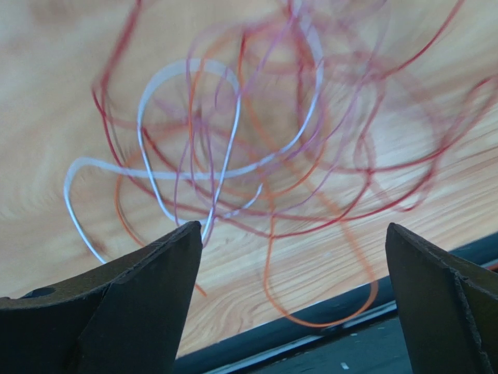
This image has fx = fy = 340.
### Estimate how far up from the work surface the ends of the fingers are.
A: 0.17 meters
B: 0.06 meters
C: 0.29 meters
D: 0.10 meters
D: 0.10 meters

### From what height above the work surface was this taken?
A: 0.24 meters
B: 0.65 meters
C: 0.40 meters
A: 0.24 meters

